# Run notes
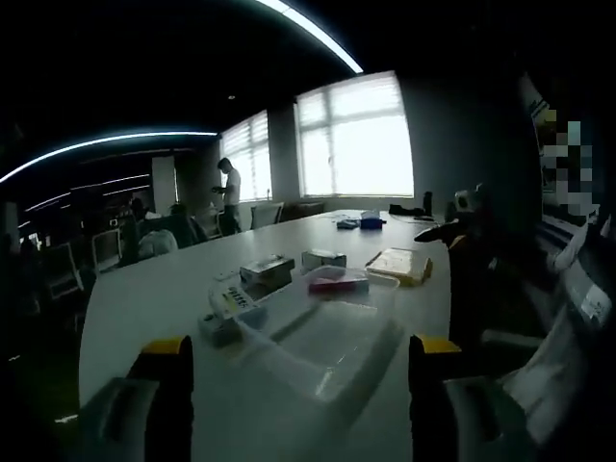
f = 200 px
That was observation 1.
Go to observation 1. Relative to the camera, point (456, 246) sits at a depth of 27.7 cm.
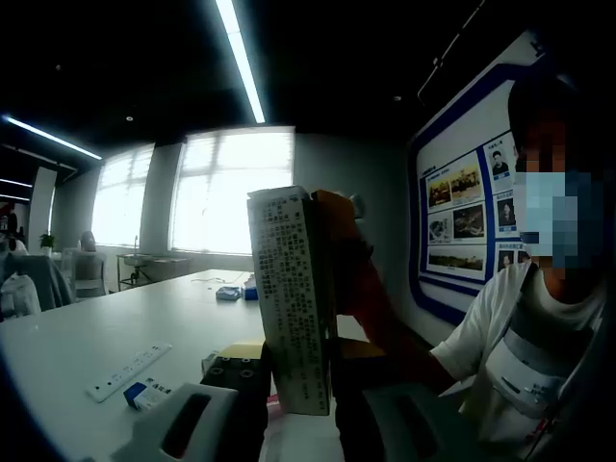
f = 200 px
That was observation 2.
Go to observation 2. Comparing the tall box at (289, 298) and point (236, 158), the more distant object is point (236, 158).
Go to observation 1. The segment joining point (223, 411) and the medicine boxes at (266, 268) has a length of 33.3 cm.
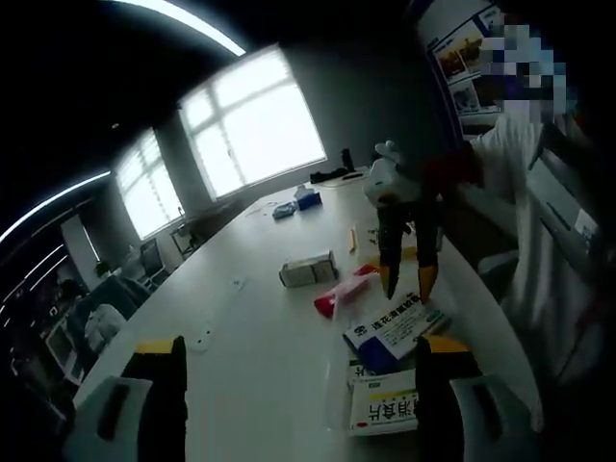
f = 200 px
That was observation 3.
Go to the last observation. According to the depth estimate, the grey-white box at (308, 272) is 45.6 cm from the camera.
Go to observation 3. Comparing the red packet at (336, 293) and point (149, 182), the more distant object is point (149, 182).
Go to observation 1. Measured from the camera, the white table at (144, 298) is 43.7 cm away.
